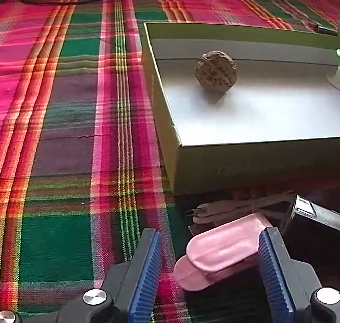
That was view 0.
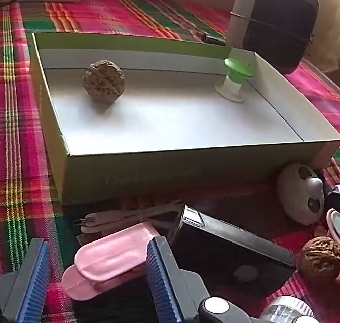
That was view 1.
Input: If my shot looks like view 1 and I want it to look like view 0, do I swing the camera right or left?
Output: Left.
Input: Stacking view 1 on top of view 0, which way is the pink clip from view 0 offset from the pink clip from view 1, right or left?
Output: Right.
